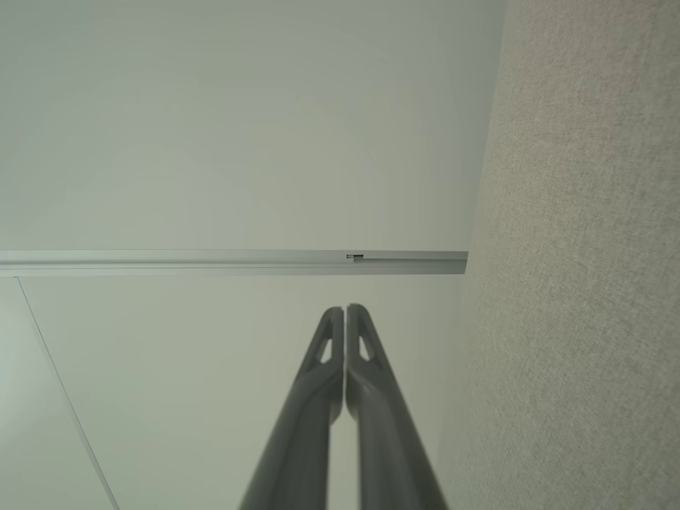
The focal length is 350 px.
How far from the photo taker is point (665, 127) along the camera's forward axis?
151 mm

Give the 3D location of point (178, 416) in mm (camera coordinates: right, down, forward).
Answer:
(-429, 426, 886)

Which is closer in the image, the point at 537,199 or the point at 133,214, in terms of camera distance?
the point at 537,199

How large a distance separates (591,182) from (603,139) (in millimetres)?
22

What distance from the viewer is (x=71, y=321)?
779 mm

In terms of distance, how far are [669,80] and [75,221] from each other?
0.866 m

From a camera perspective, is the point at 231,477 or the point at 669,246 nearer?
the point at 669,246

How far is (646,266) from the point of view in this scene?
0.154m

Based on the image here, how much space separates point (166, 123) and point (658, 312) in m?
0.702

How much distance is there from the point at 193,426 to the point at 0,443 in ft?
1.976

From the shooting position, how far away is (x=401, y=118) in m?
0.617

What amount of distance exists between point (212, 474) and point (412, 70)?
1.125 meters

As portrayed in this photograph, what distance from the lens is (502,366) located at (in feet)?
0.938

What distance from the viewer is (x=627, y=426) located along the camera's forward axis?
15.4 centimetres

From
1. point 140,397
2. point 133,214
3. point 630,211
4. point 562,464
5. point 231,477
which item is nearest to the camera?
point 630,211

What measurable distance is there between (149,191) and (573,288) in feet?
2.300

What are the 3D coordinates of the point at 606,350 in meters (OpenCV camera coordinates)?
(0.137, 0.049, 0.172)

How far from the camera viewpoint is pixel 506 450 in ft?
0.873

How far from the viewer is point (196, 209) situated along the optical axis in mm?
683

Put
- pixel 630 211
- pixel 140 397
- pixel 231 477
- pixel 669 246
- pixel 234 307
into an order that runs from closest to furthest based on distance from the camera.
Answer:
pixel 669 246, pixel 630 211, pixel 234 307, pixel 140 397, pixel 231 477

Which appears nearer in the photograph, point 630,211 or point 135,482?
point 630,211

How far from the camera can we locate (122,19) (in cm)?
57.1

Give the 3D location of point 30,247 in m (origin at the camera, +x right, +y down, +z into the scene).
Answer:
(-0.647, -0.016, 0.716)
